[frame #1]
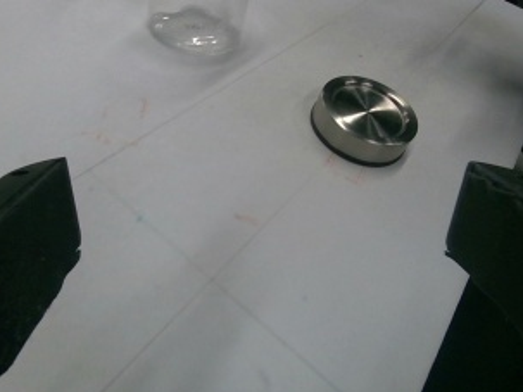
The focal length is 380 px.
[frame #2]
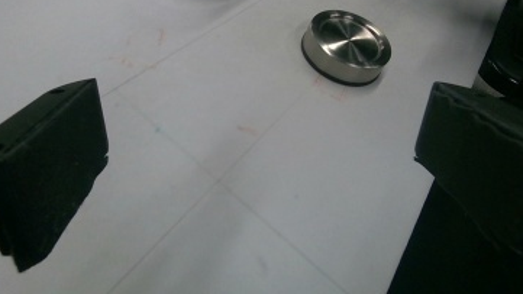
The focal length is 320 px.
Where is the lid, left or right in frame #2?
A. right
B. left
A.
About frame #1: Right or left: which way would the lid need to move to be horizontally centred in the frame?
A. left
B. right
A.
